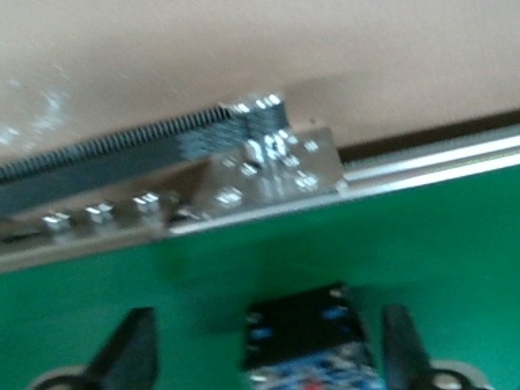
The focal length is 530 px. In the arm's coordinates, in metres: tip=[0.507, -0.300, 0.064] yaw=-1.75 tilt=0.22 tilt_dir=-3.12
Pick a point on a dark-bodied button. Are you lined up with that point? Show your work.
Dark-bodied button: pixel (305, 362)
Where the gripper would land: (270, 328)
Offset right in the image ≈ 0.010 m
Offset up in the image ≈ 0.006 m (measured parallel to the ground, though from here the point appears below the landing spot)
Image right, in the arm's axes = (cos(yaw), sin(yaw)) = (cos(-1.75), sin(-1.75)) = (-0.178, -0.984)
Image up, in the arm's axes = (-sin(yaw), cos(yaw)) = (0.984, -0.178)
Move = offset right × image right + offset up × image up = 0.010 × (-0.178, -0.984) + 0.006 × (0.984, -0.178) = (0.004, -0.011) m
New position = tip + move = (0.507, -0.300) + (0.004, -0.011) = (0.511, -0.311) m
Length of the move = √(0.004² + (-0.011)²) = 0.012 m
Lined up (within 0.02 m)? 0.012 < 0.02, so yes
